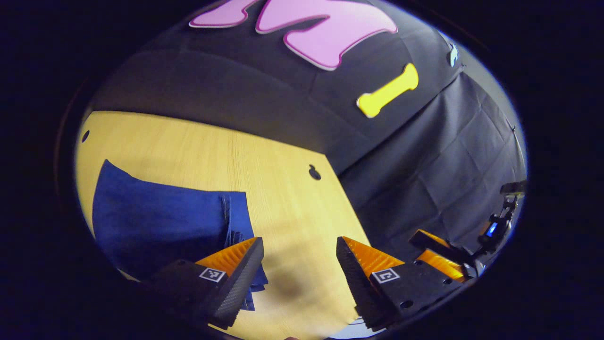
Q: How far does point <426, 158> lie from the point of view of this shot?
a) 24.5 inches b) 13.5 inches c) 44.4 inches d) 80.7 inches
A: a)
Q: Now find how far point <419, 168> is from point <417, 201>.
a) 3.6 inches b) 5.4 inches c) 8.1 inches
A: c)
Q: How far away does point <417, 201> sit from the point where this was shot?
a) 25.1 inches b) 46.4 inches
A: a)
Q: Estimate the camera's range to point <358, 264>.
a) 1.7 inches b) 1.0 inches c) 3.1 inches
A: c)
Q: please estimate depth for point <419, 168>
a) 37.1 inches b) 25.7 inches c) 17.8 inches
A: b)
Q: Estimate the distance between the camera and point <399, 224>.
a) 3.9 inches b) 7.4 inches c) 26.9 inches d) 14.1 inches
A: c)
Q: How far do you reckon point <358, 264> is from point <399, 224>?
a) 70.8 inches b) 33.4 inches
A: b)
Q: depth of point <413, 222>
a) 24.8 inches b) 11.9 inches
A: a)
